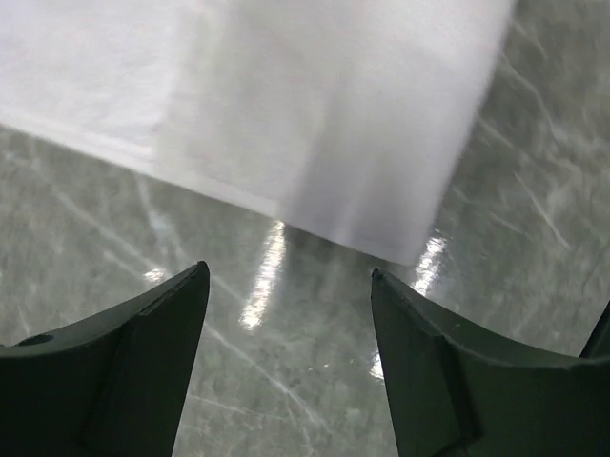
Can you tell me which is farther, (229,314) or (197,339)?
(229,314)

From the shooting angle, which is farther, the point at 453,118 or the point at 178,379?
the point at 453,118

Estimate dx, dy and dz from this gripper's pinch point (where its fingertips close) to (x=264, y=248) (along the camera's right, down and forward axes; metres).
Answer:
(-0.018, -0.007, 0.081)

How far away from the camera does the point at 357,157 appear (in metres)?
0.215

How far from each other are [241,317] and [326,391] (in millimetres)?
72

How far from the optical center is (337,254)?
22.4cm

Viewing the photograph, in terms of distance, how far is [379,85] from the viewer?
20.7 cm

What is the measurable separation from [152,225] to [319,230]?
0.109m

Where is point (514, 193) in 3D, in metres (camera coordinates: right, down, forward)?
(0.116, -0.021, 0.204)

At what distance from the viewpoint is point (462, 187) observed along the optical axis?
0.208 meters

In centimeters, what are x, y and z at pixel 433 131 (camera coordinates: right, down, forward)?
(7.2, -5.5, 20.6)

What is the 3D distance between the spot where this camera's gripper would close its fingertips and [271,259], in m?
0.082

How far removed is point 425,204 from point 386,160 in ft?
0.110

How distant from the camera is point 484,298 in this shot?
0.214 m

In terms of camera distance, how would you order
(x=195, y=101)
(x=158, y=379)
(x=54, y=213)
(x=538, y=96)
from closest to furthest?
(x=158, y=379), (x=538, y=96), (x=195, y=101), (x=54, y=213)

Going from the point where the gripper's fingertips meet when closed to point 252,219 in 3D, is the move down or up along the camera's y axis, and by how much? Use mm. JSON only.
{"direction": "up", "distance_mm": 25}

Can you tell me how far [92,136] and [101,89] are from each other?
0.100 feet

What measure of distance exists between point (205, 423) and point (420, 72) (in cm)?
25.9

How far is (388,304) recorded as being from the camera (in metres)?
0.121

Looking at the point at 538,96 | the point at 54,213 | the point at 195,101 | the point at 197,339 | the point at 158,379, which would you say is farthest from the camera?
the point at 54,213

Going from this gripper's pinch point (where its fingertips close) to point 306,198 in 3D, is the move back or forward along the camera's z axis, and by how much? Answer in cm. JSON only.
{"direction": "forward", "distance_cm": 7.3}

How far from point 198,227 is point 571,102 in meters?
0.221

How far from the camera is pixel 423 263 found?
0.216 meters

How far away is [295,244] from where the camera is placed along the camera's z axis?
0.227 m

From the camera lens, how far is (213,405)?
24.9 centimetres

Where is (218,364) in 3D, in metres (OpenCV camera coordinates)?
(-0.056, 0.088, 0.245)

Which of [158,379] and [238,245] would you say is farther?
[238,245]
